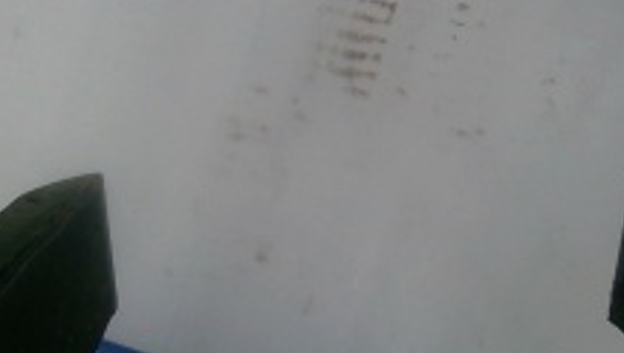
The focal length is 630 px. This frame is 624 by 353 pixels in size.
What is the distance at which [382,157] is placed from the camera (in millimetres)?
393

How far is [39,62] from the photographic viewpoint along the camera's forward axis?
40.5cm

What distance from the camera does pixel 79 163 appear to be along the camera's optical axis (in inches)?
15.96

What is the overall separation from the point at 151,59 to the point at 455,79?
0.192 meters

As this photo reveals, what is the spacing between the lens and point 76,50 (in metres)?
0.403

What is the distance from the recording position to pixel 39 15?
403mm

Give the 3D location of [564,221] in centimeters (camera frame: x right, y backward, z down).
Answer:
(15.5, -38.9, 2.7)

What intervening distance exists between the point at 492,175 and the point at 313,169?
0.111m

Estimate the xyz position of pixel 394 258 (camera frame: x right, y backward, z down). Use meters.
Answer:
(0.051, -0.395, 0.051)

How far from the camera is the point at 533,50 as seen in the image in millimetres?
387

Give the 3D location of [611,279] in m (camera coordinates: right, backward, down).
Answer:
(0.183, -0.388, 0.063)

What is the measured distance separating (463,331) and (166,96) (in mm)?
239

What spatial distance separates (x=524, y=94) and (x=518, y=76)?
11 mm

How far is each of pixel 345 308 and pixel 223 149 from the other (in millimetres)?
126

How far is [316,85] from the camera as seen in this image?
0.394m

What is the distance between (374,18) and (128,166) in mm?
182

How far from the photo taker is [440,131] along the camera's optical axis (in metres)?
0.391

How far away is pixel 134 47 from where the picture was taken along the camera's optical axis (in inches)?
15.76
